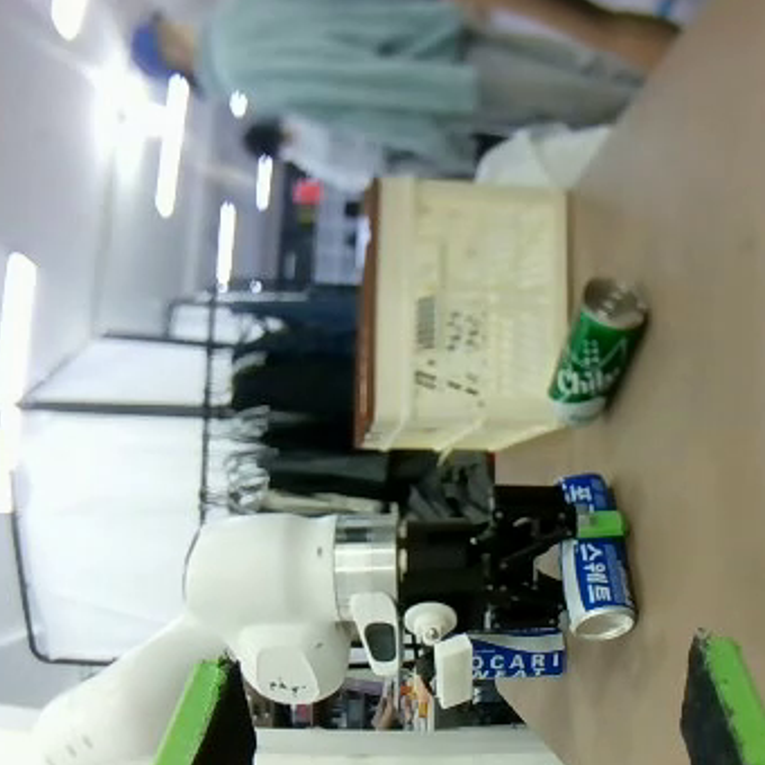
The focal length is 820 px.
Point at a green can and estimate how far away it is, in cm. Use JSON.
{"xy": [608, 327], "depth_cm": 61.0}
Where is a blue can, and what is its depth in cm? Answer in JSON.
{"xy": [518, 653], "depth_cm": 79.5}
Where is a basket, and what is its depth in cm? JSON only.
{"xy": [464, 331], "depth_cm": 81.1}
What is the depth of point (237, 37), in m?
1.686
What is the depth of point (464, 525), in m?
0.649
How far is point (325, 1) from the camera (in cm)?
167.1
